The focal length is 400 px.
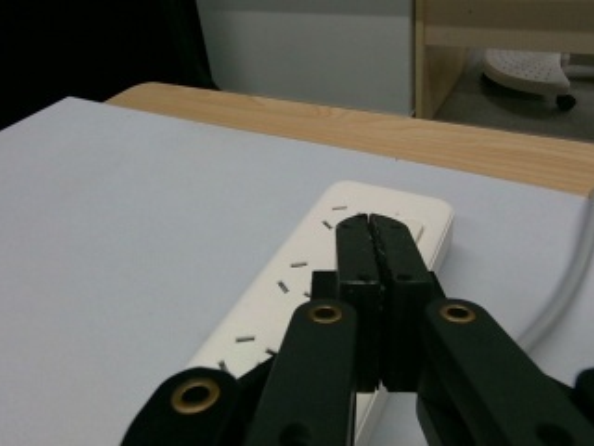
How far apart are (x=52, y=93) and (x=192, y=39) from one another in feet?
1.493

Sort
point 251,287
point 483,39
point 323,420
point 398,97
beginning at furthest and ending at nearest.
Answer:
1. point 398,97
2. point 483,39
3. point 251,287
4. point 323,420

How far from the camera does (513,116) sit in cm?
139.3

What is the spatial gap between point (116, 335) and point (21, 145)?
292 millimetres

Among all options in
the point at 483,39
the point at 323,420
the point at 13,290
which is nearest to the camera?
the point at 323,420

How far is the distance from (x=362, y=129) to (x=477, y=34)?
976 mm

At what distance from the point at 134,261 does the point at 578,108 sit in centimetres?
162.9

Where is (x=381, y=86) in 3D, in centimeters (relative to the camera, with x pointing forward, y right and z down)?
(134.1, 28.7, -46.1)

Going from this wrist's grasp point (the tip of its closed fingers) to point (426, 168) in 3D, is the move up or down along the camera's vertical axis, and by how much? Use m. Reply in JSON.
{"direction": "up", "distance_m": 0.044}

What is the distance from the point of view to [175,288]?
8.97 inches

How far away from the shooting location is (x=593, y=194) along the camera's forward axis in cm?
21.5

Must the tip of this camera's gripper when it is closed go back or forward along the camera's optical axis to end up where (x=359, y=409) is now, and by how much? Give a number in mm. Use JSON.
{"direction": "forward", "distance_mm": 21}

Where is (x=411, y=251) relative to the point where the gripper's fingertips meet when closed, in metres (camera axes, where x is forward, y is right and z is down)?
(-0.026, 0.006, 0.000)

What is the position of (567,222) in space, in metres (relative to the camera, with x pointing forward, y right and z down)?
(0.210, 0.150, -0.001)

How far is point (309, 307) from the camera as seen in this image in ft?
0.237

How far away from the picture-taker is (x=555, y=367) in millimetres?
154

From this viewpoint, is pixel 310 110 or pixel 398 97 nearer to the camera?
pixel 310 110

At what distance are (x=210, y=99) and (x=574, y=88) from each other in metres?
1.591

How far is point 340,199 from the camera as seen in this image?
0.214 m

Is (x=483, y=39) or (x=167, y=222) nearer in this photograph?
(x=167, y=222)

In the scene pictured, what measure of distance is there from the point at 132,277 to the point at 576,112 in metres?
1.605

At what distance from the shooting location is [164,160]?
0.339 m

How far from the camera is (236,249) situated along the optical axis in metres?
0.243

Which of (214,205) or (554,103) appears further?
(554,103)

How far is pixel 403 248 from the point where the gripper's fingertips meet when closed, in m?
0.025

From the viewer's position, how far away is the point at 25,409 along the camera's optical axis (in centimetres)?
18.9

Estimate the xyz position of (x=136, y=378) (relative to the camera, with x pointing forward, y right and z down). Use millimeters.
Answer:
(190, -72, 71)
